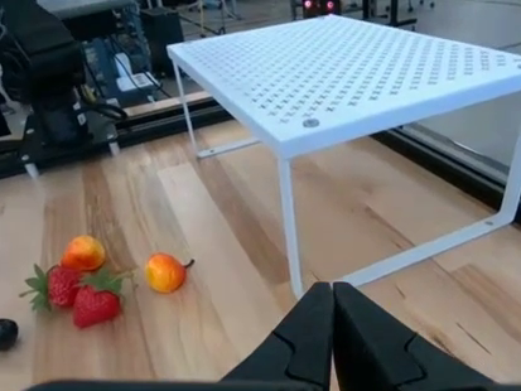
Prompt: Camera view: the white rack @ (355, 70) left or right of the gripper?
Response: right

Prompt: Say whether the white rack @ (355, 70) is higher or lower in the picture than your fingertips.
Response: Higher

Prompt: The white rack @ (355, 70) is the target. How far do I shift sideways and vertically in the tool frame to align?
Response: Right: 3.6 cm; up: 5.9 cm

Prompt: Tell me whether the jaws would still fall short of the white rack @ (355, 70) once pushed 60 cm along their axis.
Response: No

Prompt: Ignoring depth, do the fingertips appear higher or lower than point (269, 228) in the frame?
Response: Lower

